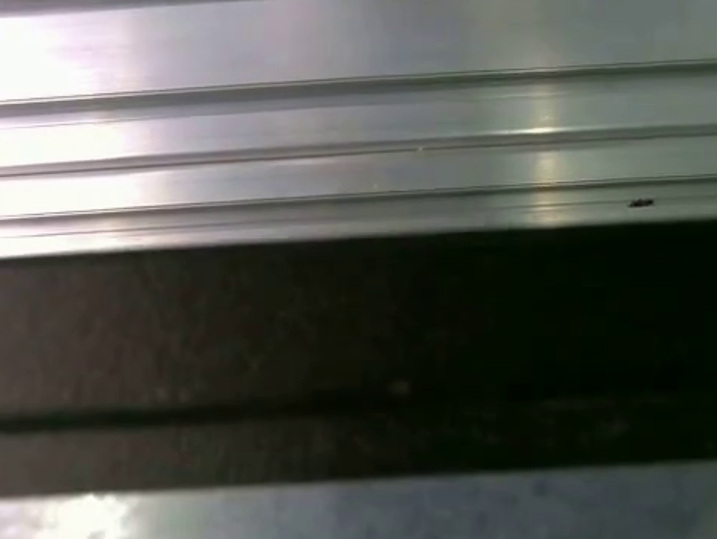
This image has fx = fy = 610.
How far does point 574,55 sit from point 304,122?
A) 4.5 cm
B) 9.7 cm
B
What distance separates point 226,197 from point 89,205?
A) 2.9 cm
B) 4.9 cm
B
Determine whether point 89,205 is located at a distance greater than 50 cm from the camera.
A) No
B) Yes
A
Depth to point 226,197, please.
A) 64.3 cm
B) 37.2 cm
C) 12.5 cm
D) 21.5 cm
D
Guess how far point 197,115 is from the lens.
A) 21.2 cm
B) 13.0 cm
A
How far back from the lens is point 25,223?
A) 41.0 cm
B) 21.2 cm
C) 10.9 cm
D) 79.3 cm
B
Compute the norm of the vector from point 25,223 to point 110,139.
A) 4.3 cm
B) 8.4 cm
A
